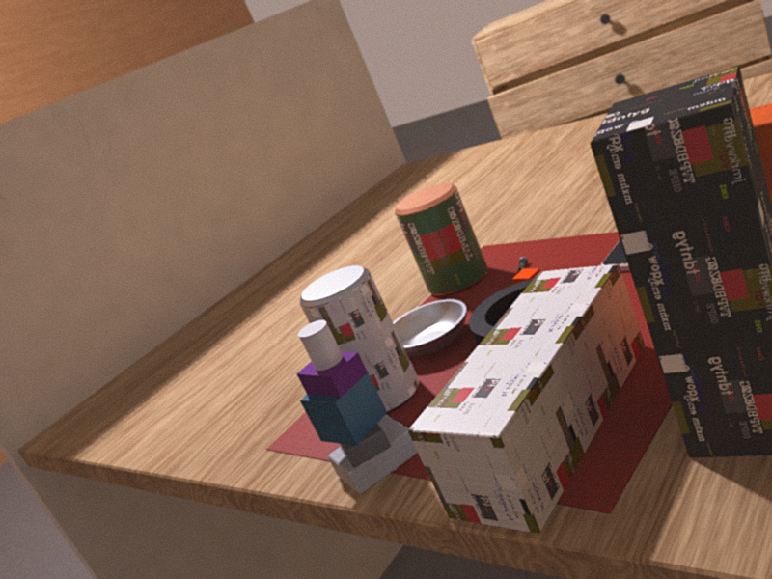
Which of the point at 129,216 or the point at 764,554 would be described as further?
the point at 129,216

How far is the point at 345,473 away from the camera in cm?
55.3

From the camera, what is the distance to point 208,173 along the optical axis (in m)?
1.199

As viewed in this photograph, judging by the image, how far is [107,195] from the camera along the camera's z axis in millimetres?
1065

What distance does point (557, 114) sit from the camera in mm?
2091

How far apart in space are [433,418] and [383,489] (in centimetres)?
11.5

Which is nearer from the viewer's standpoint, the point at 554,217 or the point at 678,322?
the point at 678,322

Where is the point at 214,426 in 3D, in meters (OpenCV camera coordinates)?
(-0.180, 0.143, 0.769)

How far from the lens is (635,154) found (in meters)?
0.372

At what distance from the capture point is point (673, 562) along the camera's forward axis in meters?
0.387

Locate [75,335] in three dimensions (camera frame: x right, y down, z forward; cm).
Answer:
(-42.9, 6.3, 101.5)

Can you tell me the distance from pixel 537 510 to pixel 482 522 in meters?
0.043

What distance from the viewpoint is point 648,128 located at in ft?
1.191

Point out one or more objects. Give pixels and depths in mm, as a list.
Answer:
- can (363, 330): 613 mm

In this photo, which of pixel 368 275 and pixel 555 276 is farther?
pixel 368 275

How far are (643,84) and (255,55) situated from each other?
1170 mm

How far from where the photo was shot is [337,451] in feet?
1.899

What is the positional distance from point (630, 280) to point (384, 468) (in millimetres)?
299
